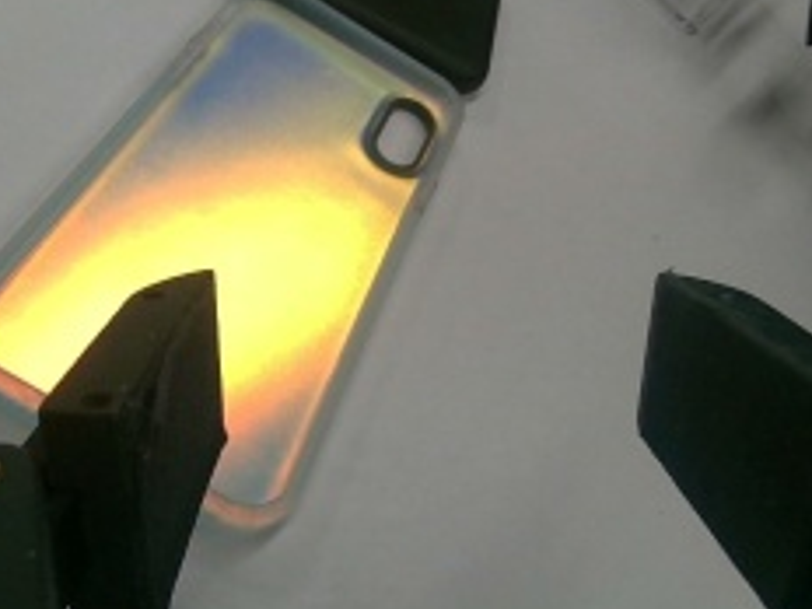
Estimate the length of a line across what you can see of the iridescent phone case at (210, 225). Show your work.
True size ≈ 7.6 cm
Edges: (90, 159), (369, 312)
Size in pixels = √((369 − 90)² + (312 − 159)²) = 318 px
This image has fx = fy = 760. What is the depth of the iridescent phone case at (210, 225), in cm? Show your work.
Depth = focal length × true size ÷ size in pixels = 760 × 7.6 ÷ 318 = 18.2 cm
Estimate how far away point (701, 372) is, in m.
0.09
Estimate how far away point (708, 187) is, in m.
0.28
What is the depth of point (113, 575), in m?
0.07
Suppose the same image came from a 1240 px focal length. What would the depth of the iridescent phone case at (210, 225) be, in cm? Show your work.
Depth = focal length × true size ÷ size in pixels = 1240 × 7.6 ÷ 318 = 29.6 cm
